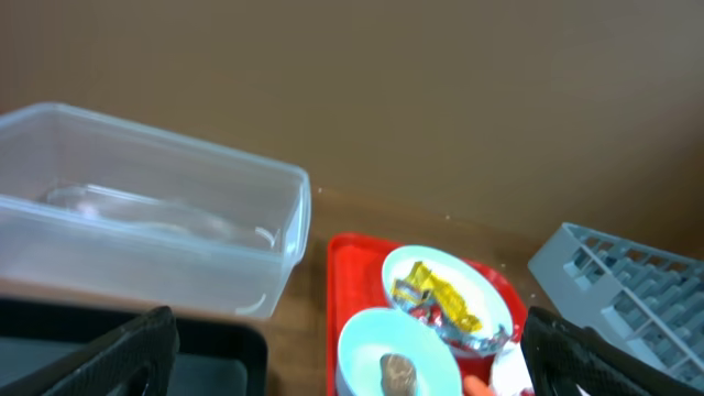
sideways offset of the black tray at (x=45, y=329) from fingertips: left by 24.2 centimetres
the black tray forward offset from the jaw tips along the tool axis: 13.4 centimetres
